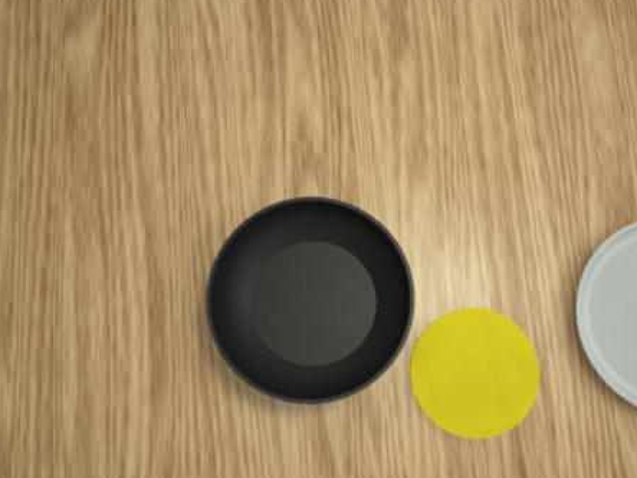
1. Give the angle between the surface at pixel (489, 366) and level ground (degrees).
0
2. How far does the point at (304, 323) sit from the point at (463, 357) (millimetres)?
118
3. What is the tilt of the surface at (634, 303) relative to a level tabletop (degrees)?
0
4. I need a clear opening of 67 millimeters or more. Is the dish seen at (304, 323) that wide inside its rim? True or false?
true
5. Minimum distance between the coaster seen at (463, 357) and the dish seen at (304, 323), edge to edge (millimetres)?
20
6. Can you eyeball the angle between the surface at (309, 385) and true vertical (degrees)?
43
